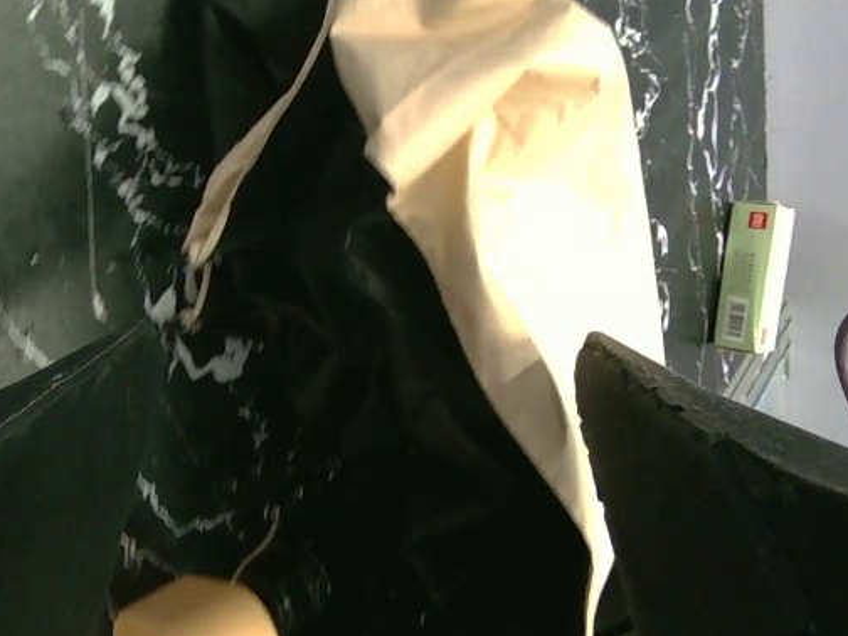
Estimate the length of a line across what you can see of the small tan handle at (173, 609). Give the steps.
True size ≈ 3.6 cm
Opposite edges: (123, 609), (266, 609)
Apparent size = 266 - 123 = 143 px
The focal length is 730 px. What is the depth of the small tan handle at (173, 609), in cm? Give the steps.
Depth = focal length × true size / apparent size = 730 × 3.6 / 143 = 18.4 cm
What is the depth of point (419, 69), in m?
0.14
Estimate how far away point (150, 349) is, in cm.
13.8
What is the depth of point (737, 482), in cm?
7.8
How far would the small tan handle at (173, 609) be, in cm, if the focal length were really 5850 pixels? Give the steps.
Depth = focal length × true size / apparent size = 5850 × 3.6 / 143 = 147.3 cm
